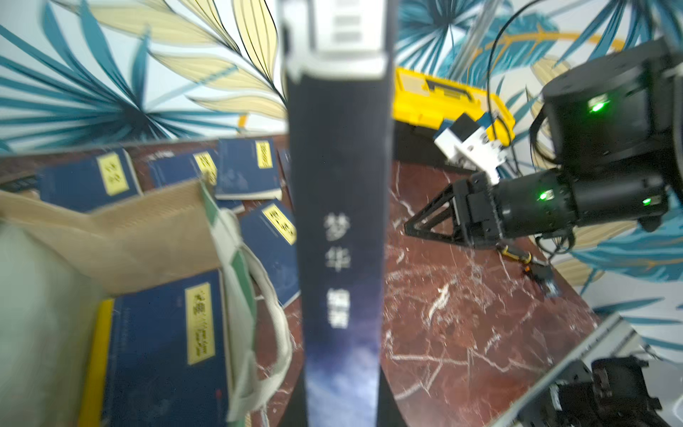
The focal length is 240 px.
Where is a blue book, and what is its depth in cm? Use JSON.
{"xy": [247, 169], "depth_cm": 53.6}
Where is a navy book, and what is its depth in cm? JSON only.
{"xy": [269, 232], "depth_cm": 47.0}
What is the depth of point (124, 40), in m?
0.427
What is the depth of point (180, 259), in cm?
31.1
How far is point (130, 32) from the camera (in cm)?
42.4
